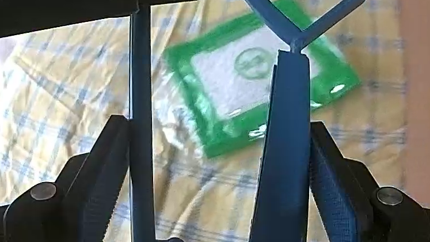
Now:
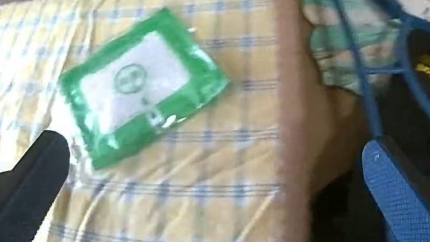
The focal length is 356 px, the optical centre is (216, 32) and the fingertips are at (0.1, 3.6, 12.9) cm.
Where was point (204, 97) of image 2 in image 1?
[333, 93]
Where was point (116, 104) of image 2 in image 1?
[237, 89]
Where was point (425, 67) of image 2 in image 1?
out of view
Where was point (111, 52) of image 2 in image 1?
[230, 32]
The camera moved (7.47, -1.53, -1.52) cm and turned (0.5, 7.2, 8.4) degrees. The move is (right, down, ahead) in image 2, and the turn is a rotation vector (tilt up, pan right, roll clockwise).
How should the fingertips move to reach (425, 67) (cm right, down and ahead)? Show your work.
Match in image 1: out of view, so can't triangulate
Depth by eye ≈ 25.0 cm
Right of the camera ≈ 16.9 cm
Down from the camera ≈ 2.8 cm
From the fingertips = (right, down, depth) − fingertips = (16.9, 2.8, 25.0) − (0.1, 3.6, 12.9) = (16.8, -0.8, 12.1) cm
Between the fingers? no
